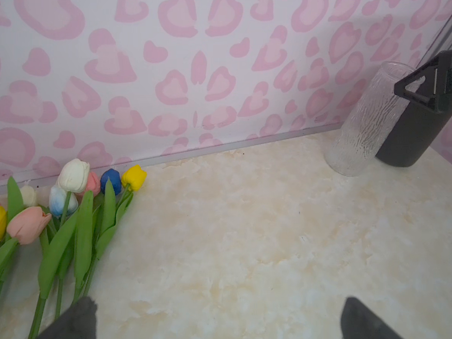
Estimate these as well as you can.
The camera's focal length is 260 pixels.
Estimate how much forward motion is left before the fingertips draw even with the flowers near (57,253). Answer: 17.6 centimeters
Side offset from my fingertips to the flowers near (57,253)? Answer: 18.9 centimeters to the left
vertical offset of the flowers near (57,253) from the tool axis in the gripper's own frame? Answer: 14.3 centimeters down
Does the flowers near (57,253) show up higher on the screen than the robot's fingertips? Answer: yes
